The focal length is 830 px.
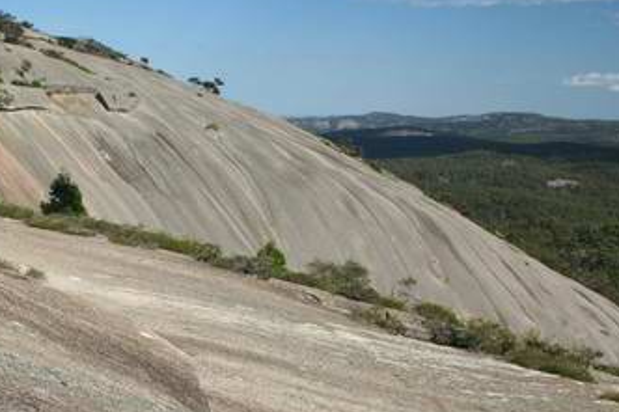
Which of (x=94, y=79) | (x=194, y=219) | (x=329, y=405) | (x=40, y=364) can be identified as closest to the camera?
(x=40, y=364)

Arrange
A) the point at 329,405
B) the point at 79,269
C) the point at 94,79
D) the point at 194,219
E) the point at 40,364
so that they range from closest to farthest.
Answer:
the point at 40,364
the point at 329,405
the point at 79,269
the point at 194,219
the point at 94,79

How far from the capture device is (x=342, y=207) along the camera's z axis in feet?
151

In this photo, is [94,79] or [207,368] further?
[94,79]

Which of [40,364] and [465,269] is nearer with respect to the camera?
[40,364]

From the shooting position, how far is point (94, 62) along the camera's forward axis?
52.7 metres

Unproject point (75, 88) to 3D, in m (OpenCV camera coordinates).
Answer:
(-12.65, -6.30, 44.04)

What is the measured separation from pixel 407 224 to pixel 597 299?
1503 centimetres

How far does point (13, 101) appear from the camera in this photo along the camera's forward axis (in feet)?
126

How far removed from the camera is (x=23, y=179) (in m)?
34.5

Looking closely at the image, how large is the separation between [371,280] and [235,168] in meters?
9.92

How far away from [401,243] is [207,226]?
1140 cm

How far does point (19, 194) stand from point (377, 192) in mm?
22532

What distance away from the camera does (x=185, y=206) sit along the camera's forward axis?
131 feet

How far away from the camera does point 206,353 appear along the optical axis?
12026 mm

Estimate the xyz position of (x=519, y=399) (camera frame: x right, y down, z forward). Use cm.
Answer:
(330, 310, 1331)

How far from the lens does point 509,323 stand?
4313 cm

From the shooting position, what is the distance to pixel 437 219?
162ft

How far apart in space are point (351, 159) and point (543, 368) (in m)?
43.3

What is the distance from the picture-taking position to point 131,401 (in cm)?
791

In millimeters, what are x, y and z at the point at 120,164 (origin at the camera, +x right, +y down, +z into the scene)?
(-9230, -1974, 39635)

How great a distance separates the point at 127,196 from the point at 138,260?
18930mm

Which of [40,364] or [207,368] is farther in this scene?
[207,368]
